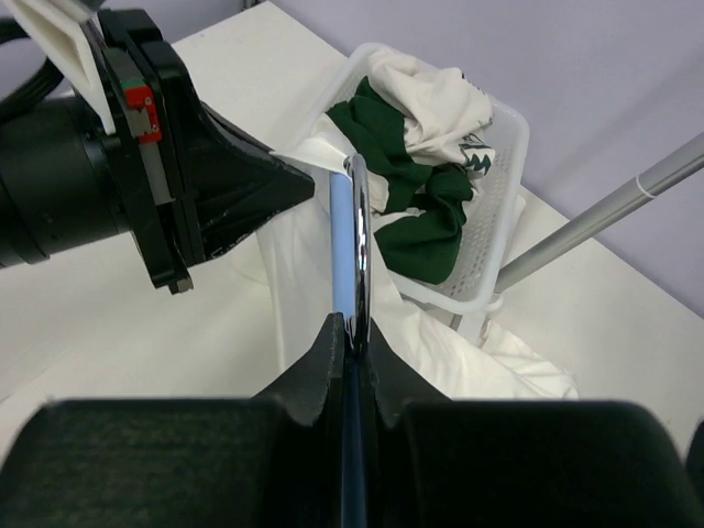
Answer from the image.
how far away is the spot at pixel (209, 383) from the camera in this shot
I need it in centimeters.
43.4 cm
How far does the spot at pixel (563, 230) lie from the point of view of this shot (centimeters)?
41.8 cm
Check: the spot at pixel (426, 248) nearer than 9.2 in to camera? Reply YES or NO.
NO
